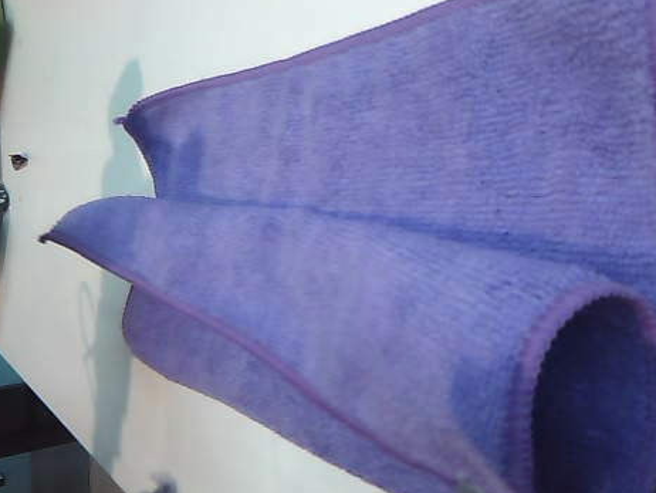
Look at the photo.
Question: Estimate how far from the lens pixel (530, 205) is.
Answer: Looks like 6.7 in.

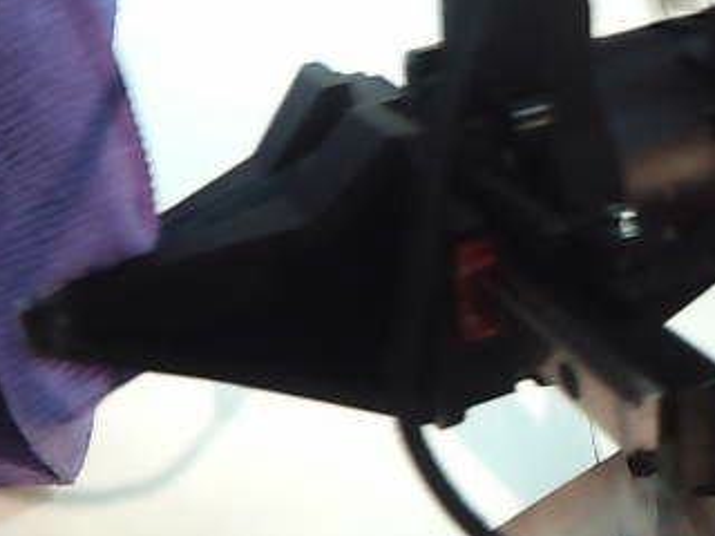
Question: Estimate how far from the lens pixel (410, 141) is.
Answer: Looks like 7.2 in.

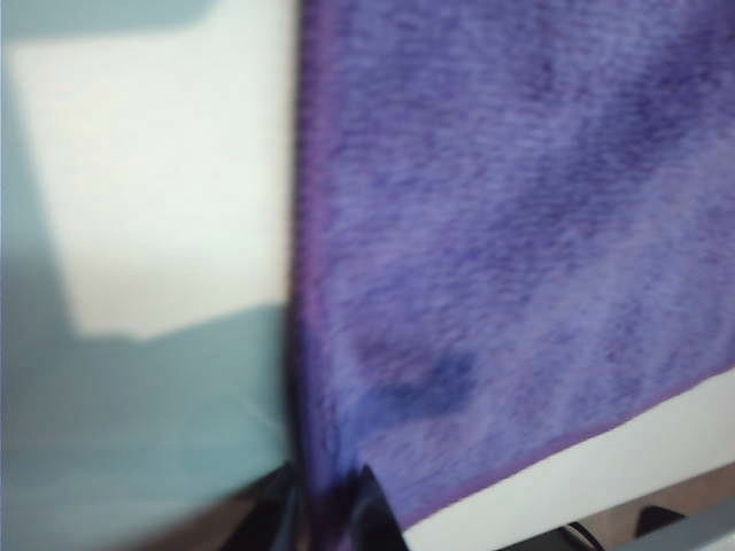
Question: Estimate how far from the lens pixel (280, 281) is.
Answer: Looks like 3.3 in.

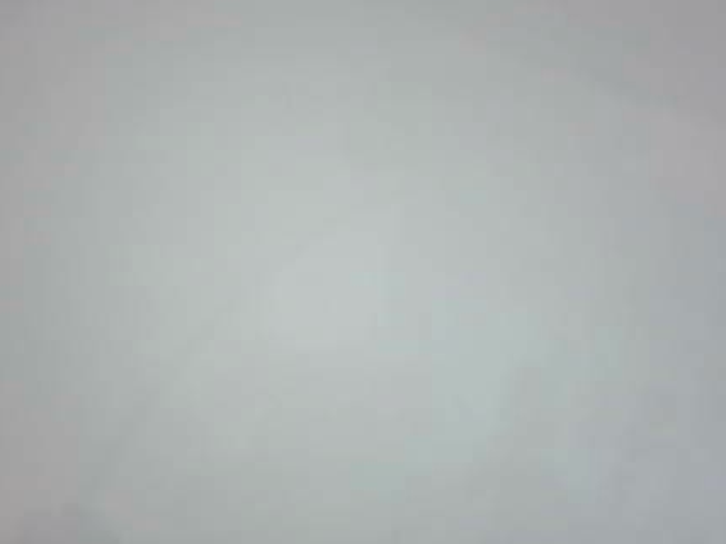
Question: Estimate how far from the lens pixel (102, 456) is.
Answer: Looks like 6.2 in.

